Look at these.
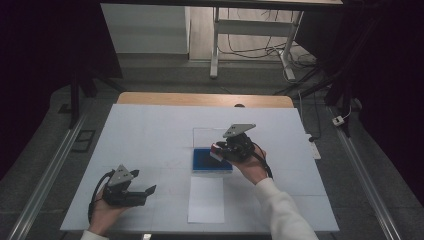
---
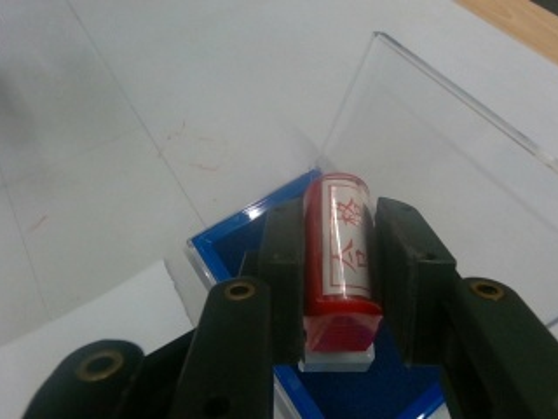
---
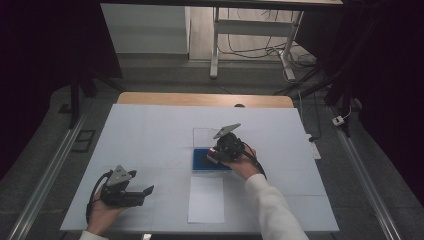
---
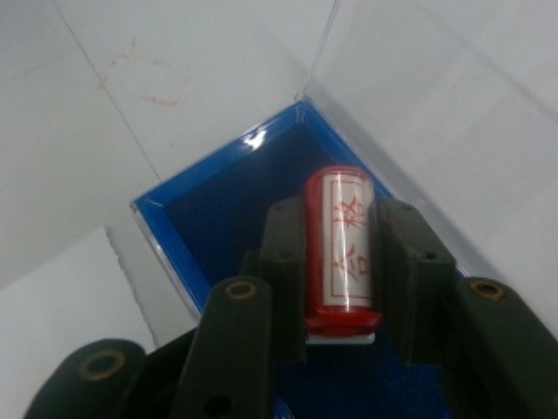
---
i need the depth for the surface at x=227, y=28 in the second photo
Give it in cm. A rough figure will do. 33 centimetres, roughly.
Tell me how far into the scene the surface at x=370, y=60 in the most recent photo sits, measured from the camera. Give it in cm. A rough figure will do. Looks like 19 centimetres.
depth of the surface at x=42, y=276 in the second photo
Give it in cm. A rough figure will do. It's about 21 centimetres away.
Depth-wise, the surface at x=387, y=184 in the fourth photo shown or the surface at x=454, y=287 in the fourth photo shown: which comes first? Should be the surface at x=454, y=287 in the fourth photo shown.
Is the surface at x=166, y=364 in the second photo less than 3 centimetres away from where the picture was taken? no
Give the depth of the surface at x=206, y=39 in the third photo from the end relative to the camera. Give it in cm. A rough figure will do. That's 32 centimetres.
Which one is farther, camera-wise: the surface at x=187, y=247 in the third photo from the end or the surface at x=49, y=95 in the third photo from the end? I think the surface at x=49, y=95 in the third photo from the end.
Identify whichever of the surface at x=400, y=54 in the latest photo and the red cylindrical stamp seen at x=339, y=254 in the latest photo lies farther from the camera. The surface at x=400, y=54 in the latest photo, it's more distant.
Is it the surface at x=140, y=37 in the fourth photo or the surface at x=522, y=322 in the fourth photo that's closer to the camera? The surface at x=522, y=322 in the fourth photo is closer to the camera.
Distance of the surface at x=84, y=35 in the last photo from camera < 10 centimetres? no
